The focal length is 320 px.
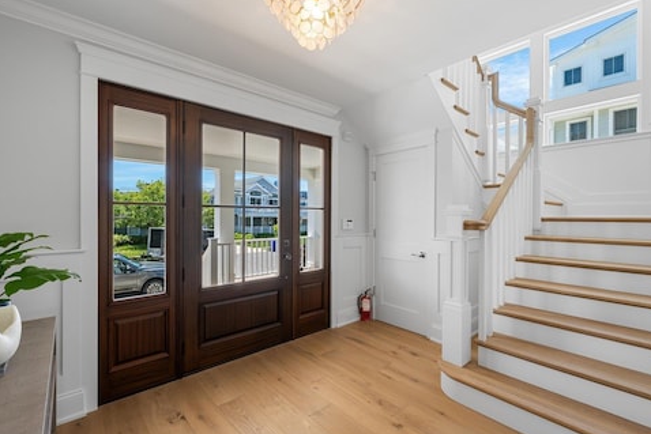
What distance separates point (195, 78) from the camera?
2.56 m

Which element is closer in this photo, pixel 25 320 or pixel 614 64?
pixel 25 320

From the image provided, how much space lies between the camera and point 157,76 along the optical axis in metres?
2.38

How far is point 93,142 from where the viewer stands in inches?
84.2

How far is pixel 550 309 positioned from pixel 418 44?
84.0 inches

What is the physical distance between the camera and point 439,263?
3153 millimetres

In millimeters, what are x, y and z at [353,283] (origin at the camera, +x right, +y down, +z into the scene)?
(358, 798, 3760)

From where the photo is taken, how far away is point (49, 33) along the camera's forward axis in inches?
80.1

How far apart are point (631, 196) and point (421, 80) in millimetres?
2584

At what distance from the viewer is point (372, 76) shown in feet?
9.16

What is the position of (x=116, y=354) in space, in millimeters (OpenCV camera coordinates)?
(-1419, 945, 2264)

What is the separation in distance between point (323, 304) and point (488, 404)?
1926 mm

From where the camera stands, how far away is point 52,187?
2.03m

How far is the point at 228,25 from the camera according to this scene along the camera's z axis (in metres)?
2.04

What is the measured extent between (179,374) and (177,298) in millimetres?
591

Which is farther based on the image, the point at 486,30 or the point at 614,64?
the point at 614,64

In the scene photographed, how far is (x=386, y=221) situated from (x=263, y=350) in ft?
6.26

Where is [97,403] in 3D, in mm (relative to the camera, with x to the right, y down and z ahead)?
(-1480, 1224, 2171)

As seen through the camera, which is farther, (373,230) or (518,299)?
(373,230)

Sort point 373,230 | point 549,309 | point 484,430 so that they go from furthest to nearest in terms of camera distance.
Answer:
point 373,230 → point 549,309 → point 484,430

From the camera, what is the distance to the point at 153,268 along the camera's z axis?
244 centimetres

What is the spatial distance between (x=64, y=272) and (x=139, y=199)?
1097 mm

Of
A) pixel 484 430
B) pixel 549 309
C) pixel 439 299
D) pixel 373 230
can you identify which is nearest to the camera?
pixel 484 430
